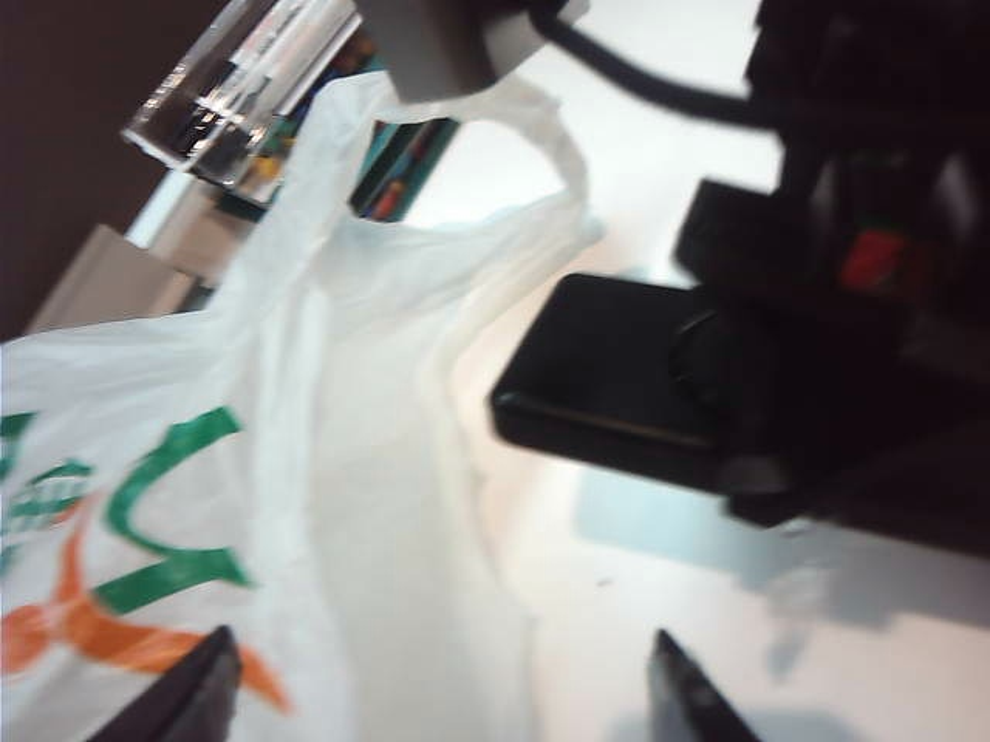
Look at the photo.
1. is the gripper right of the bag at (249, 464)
Yep
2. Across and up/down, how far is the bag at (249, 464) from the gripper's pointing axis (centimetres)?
Left: 5.8 cm, down: 2.9 cm
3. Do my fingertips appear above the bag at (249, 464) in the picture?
Nope
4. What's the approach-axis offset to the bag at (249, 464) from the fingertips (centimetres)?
8.2 cm
